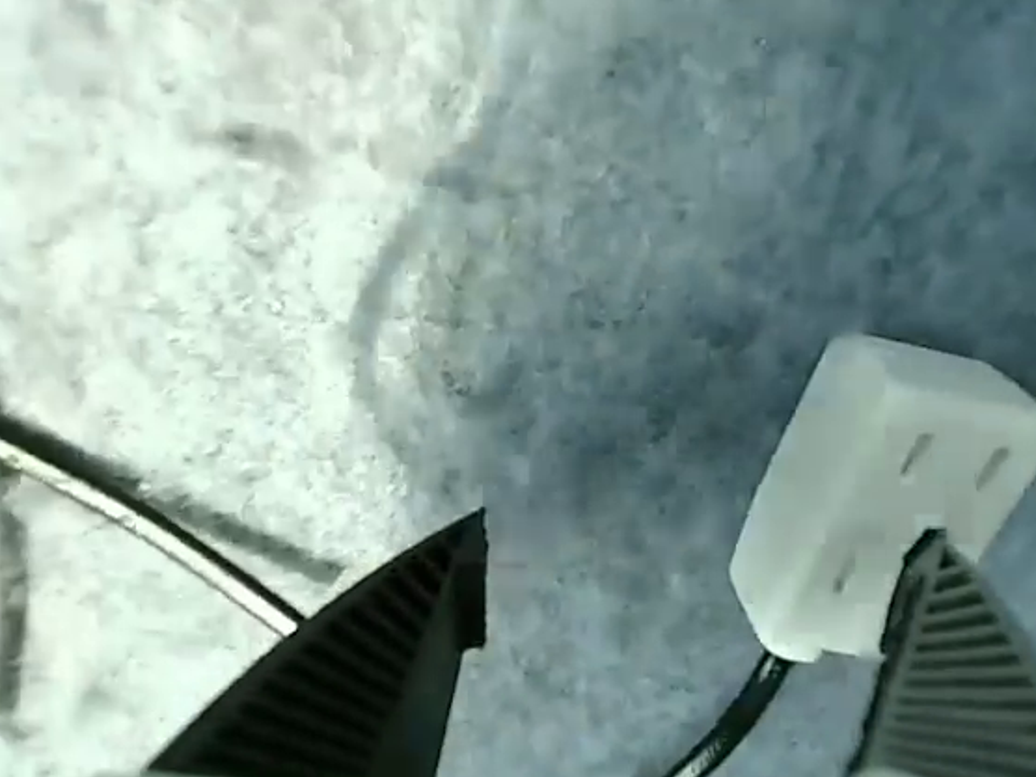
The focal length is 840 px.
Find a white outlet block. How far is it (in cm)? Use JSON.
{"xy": [906, 442], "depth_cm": 11.5}
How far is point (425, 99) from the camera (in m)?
0.104
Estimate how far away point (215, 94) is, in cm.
10.1
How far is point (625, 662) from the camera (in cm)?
15.7
